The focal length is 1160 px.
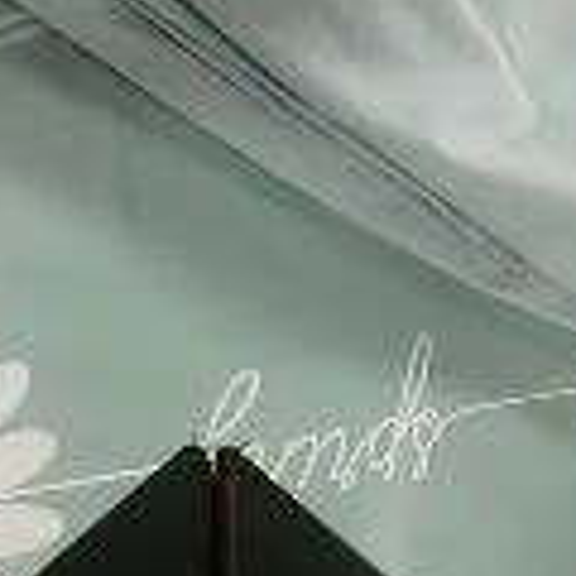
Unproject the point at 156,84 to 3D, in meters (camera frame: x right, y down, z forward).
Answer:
(-0.034, -0.053, 0.297)

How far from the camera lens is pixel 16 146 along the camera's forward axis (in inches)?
10.88

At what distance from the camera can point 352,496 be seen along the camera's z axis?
1.109ft

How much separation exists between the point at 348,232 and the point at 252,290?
0.037 m

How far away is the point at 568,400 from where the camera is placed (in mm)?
390

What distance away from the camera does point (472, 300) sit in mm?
363

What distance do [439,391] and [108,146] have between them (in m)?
0.132

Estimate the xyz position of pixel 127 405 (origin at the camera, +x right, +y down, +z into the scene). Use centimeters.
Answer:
(-4.1, 3.0, 29.4)

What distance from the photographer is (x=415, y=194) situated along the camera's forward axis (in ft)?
1.133

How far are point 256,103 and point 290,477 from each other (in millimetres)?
105

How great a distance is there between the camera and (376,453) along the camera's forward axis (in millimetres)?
343

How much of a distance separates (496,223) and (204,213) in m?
0.098

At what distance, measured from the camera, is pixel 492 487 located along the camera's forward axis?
37.1 cm

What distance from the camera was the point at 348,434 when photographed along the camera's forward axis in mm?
336

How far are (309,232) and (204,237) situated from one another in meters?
0.035

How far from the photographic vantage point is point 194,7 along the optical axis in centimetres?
30.2

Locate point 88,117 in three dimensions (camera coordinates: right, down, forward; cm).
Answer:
(-5.0, -4.3, 28.7)
